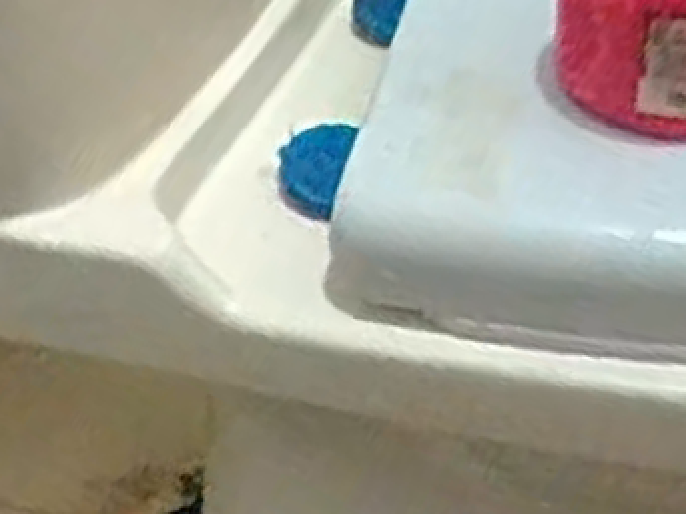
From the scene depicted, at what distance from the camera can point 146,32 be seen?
760 millimetres

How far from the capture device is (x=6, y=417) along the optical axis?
109.7cm

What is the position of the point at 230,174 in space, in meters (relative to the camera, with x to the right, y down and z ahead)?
(-0.057, -0.042, 0.722)

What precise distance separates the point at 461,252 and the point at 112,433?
555 millimetres

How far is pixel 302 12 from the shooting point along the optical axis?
0.808m

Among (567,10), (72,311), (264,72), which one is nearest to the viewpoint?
(567,10)

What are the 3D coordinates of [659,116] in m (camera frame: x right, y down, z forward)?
(0.129, -0.057, 0.583)

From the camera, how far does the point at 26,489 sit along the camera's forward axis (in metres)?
1.063

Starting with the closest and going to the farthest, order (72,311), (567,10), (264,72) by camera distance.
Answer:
(567,10), (72,311), (264,72)

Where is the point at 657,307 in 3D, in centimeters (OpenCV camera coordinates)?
(12.7, 2.1, 57.2)

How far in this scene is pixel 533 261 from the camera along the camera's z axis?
0.581 metres

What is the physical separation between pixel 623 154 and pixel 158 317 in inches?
8.43

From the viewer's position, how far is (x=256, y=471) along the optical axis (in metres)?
0.802

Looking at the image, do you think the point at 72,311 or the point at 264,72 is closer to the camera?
the point at 72,311

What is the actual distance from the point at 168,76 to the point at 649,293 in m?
0.318

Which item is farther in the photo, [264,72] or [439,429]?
[264,72]

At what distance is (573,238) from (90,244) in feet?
0.680

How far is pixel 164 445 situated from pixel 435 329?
50.9cm

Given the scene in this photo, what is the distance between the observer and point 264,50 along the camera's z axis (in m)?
0.797

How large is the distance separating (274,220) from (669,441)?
214 mm

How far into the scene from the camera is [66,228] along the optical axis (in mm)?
627

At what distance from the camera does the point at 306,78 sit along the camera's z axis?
0.782 meters
